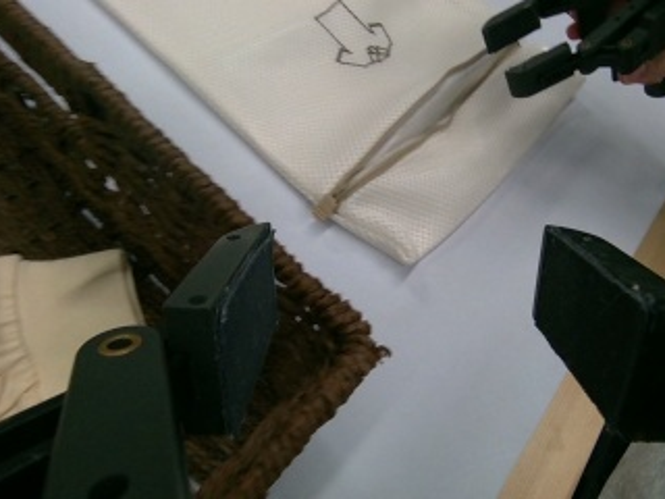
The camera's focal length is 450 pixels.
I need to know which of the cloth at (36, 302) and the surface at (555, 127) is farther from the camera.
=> the surface at (555, 127)
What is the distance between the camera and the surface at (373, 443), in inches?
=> 9.7 inches
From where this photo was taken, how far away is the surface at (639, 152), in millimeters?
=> 401 millimeters
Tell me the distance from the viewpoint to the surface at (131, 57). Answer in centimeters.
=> 31.4 centimeters
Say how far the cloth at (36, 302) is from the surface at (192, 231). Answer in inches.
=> 3.9 inches
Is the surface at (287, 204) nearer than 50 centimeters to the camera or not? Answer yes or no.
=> yes
